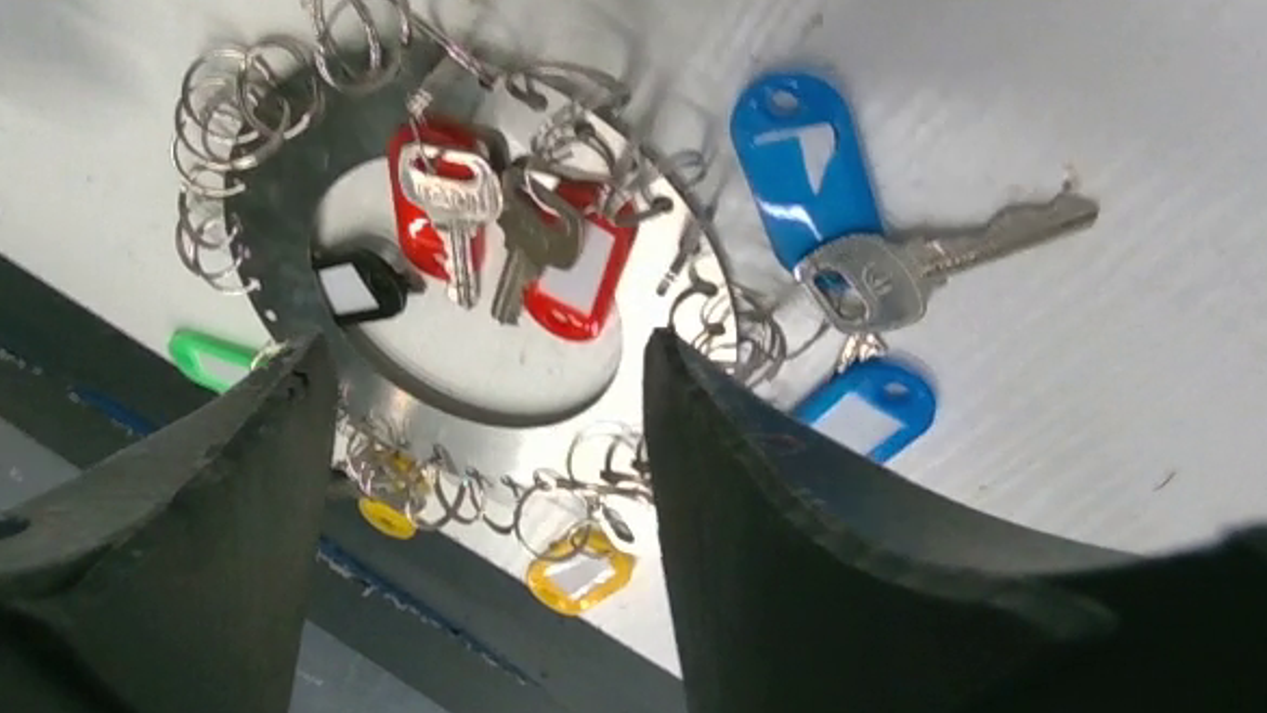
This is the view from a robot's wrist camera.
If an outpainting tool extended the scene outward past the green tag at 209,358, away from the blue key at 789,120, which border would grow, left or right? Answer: left
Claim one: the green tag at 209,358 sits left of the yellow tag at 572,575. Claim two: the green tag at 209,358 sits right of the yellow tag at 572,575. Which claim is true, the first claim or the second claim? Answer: the first claim
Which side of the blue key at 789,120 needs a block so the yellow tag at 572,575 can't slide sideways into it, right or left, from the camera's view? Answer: left
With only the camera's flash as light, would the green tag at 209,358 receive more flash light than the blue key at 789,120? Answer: no
